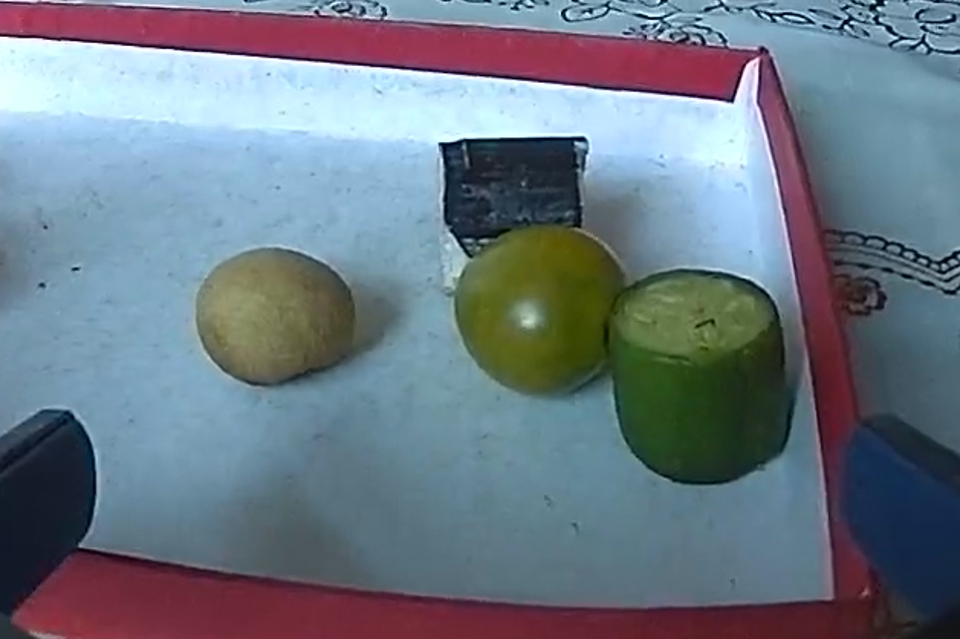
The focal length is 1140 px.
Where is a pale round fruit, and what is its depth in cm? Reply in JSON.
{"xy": [275, 312], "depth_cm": 21.5}
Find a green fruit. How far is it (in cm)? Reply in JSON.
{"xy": [531, 306], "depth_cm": 21.2}
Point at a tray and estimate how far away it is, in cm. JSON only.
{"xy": [395, 526], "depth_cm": 19.4}
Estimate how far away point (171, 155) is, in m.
0.306
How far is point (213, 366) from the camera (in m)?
0.231
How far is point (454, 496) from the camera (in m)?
0.200
